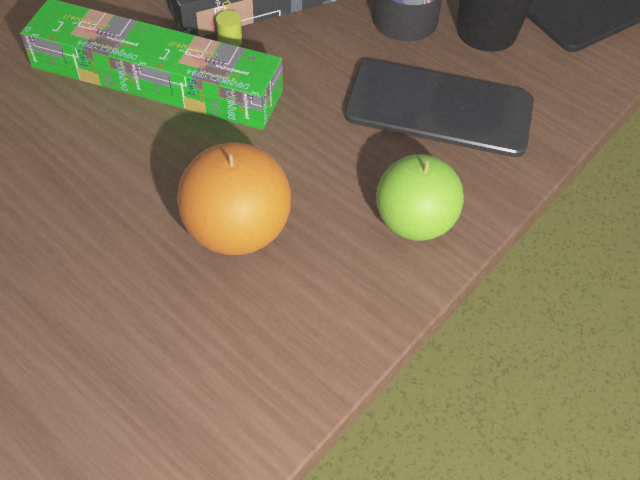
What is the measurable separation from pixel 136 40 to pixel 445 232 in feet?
0.96

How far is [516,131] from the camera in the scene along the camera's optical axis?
0.65 metres

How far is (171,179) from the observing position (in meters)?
0.62

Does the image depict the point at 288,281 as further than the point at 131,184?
No

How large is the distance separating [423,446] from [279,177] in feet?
2.46

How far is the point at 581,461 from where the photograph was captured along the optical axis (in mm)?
1179

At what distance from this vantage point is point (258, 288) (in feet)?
1.85

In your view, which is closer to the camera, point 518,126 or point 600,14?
point 518,126

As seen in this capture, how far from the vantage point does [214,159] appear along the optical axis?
21.16 inches

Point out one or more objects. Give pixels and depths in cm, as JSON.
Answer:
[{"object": "box", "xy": [154, 62], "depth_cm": 63.5}, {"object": "cylinder", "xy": [229, 28], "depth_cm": 68.3}]

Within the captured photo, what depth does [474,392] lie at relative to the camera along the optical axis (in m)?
1.24

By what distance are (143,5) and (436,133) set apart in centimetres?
29.8

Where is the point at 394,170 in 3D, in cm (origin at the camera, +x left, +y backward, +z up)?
(-5.2, -56.4, 4.9)

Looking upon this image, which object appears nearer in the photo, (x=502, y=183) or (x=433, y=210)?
(x=433, y=210)

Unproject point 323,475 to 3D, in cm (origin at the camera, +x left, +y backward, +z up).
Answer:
(-0.5, -115.6, -33.8)

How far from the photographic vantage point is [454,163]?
25.02 inches

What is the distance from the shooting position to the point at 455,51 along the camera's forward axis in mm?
709

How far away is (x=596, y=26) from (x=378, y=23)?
0.20 metres
